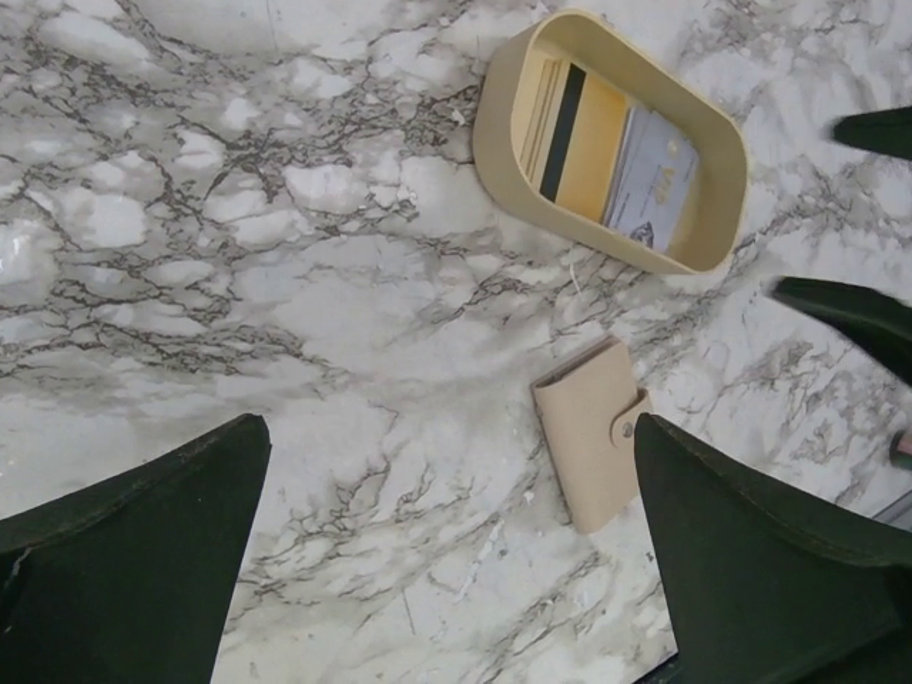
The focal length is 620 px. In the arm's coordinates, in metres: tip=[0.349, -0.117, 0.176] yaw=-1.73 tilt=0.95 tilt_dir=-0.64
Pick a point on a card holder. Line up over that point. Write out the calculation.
Card holder: pixel (592, 432)
Where the gripper would land: (267, 370)
Error right in the picture ≈ 0.188 m
Error up in the picture ≈ -0.047 m
Picture right, in the arm's axes = (cos(yaw), sin(yaw)) = (cos(-1.73), sin(-1.73)) = (-0.159, -0.987)
Picture up, in the arm's axes = (-sin(yaw), cos(yaw)) = (0.987, -0.159)
Move = error right × picture right + error up × picture up = 0.188 × (-0.159, -0.987) + (-0.047) × (0.987, -0.159) = (-0.076, -0.178) m
New position = tip + move = (0.349, -0.117) + (-0.076, -0.178) = (0.273, -0.295) m
Distance to move = √((-0.076)² + (-0.178)²) = 0.194 m
Lined up before moving (within 0.02 m)? 0.194 ≥ 0.02, so no
